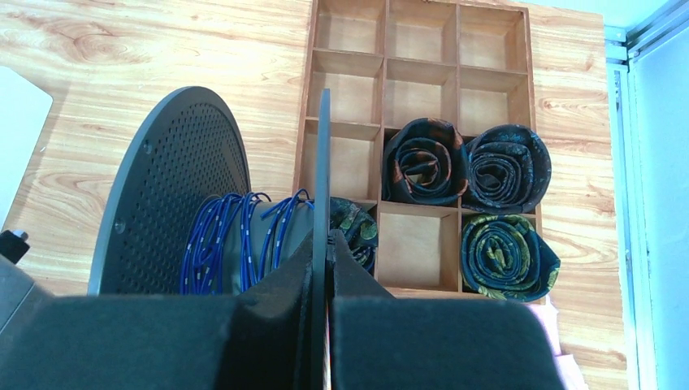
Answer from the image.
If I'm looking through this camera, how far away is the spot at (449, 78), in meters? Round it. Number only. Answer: 0.42
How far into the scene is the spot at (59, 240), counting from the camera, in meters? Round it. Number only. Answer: 0.37
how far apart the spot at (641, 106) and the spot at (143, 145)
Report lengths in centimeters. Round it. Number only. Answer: 63
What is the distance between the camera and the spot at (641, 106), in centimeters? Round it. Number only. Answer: 49
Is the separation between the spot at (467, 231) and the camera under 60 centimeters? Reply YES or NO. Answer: YES
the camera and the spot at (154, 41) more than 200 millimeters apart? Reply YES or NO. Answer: YES
